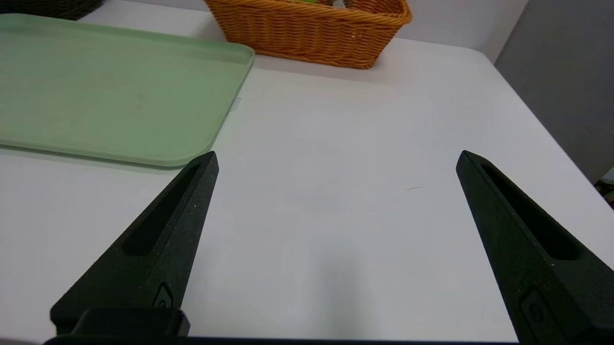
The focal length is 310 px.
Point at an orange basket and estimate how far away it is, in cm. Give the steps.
Location: (311, 31)
Endpoints: (224, 34), (395, 34)
Size in the image = 395 − 224 = 171 px
Actual size ≈ 24.4 cm
Depth = focal length × actual size ÷ size in the image = 310 × 24.4 ÷ 171 = 44.2 cm
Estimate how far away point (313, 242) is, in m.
0.243
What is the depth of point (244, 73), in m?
0.408
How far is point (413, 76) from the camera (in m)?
0.473
